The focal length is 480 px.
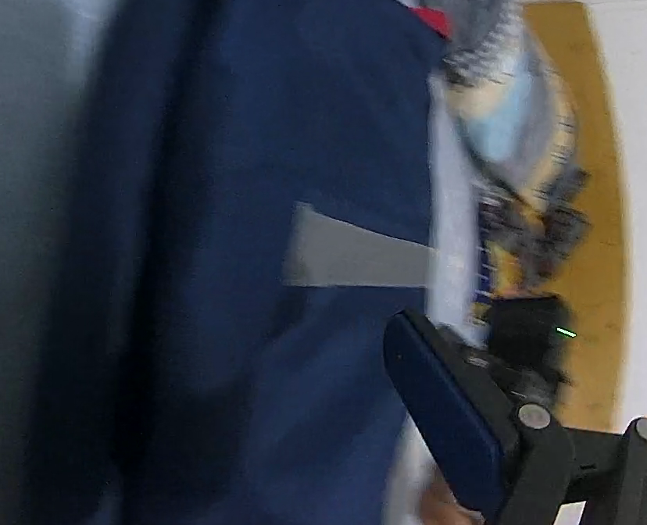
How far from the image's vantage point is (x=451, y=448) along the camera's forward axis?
8.6 centimetres

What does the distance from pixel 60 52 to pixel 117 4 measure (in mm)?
25

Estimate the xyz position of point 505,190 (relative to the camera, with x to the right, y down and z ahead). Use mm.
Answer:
(405, -137, 987)

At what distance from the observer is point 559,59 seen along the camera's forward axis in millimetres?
1242

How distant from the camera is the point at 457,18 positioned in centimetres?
59.2

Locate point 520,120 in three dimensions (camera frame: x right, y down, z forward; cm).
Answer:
(38.8, -24.3, 83.3)

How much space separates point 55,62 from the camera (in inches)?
3.32

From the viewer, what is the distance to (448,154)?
58.1 cm

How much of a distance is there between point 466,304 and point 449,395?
2.115 feet

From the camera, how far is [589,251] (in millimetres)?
1111

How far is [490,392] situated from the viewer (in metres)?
0.09

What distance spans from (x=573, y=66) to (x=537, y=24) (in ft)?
0.60

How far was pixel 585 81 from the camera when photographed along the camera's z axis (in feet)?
3.96

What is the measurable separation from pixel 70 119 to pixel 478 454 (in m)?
0.11

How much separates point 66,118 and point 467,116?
78.2cm

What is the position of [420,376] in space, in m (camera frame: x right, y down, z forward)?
(0.022, 0.025, 0.102)

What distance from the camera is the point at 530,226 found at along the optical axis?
97.7cm
